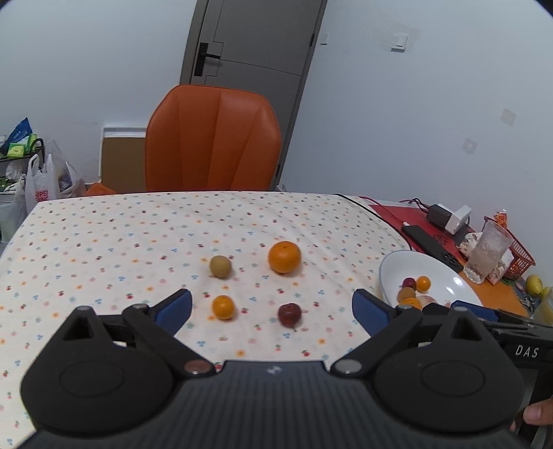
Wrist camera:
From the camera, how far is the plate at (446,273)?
0.368 meters
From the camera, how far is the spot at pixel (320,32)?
1.458 meters
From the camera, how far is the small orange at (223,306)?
0.252 meters
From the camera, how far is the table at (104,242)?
0.302 meters
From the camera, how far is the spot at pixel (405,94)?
0.952 meters
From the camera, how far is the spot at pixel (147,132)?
0.750 meters
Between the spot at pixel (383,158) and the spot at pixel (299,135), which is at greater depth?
The spot at pixel (299,135)
